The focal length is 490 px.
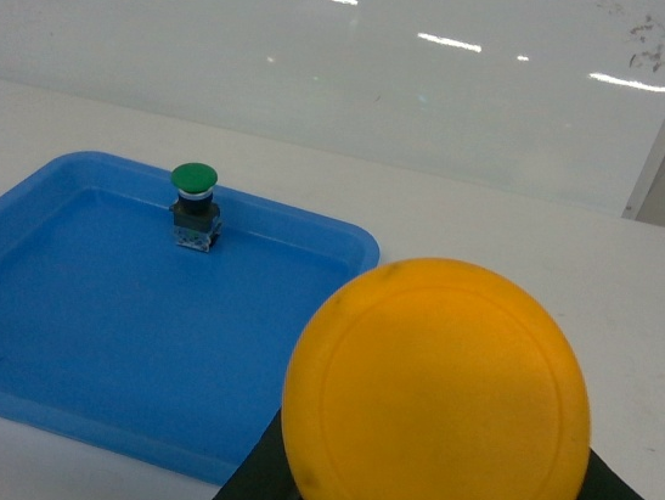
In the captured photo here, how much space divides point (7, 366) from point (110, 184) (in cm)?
20.2

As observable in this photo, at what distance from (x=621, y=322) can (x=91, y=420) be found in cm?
45.8

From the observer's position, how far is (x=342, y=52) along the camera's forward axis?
1.913 feet

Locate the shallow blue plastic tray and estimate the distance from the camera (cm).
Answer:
(85,322), 37.5 cm

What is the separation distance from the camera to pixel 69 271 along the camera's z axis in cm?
41.0

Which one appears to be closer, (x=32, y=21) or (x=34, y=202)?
(x=34, y=202)

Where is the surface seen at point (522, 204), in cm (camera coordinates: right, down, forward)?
(23.4, -5.5, 58.9)

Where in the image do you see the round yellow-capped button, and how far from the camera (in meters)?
[438,391], 0.063 meters

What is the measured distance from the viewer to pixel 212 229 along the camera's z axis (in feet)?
1.421

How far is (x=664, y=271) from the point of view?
533mm

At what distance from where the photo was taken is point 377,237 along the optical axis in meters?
0.500

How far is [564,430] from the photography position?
0.201 feet

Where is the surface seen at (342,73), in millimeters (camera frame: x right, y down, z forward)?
(12, -215, 593)

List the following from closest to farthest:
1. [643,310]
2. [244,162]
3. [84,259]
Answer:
[84,259]
[643,310]
[244,162]

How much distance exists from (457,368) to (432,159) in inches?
23.02

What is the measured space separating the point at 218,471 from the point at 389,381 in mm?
253

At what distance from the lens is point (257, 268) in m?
0.441

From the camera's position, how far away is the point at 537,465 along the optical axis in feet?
0.199

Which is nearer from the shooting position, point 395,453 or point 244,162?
point 395,453

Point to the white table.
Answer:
(647, 309)
